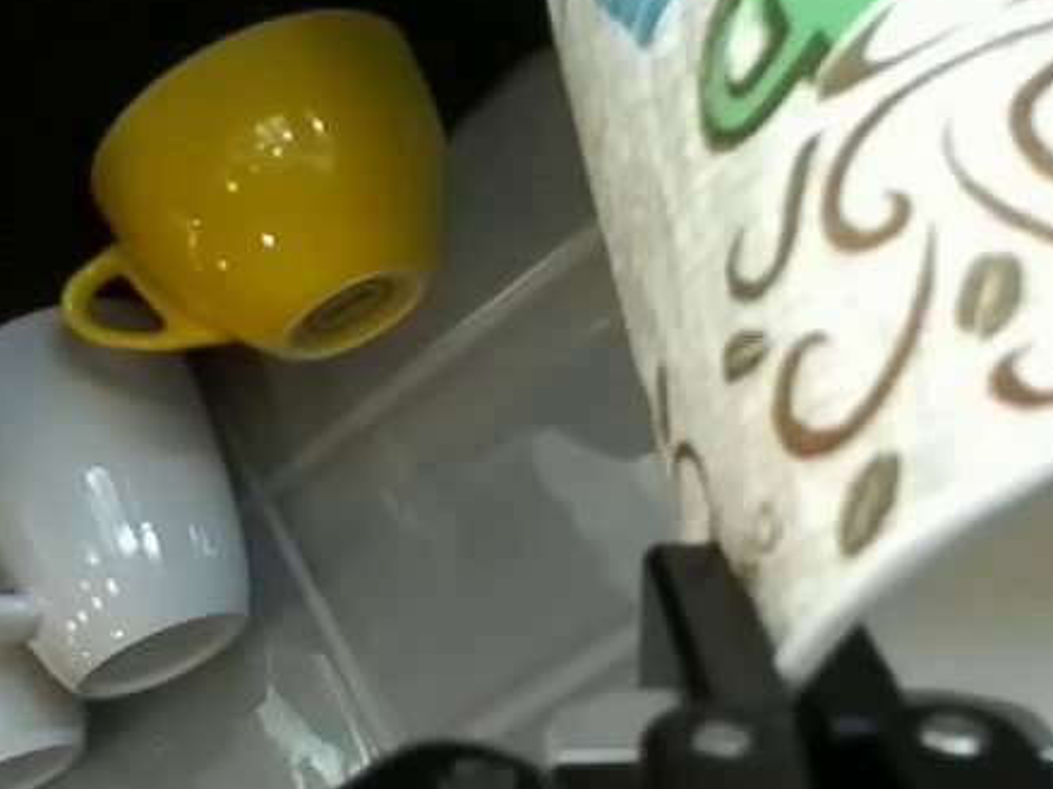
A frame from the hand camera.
The yellow cup at pixel (x=277, y=169) and the held cup at pixel (x=1044, y=130): which is further from the camera?
the yellow cup
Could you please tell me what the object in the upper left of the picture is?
A yellow cup with a handle.
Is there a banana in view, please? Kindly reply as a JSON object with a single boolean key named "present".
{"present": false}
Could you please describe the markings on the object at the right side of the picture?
It has brown swirls and coffee bean shapes on a pale background, with some green and blue near the top.
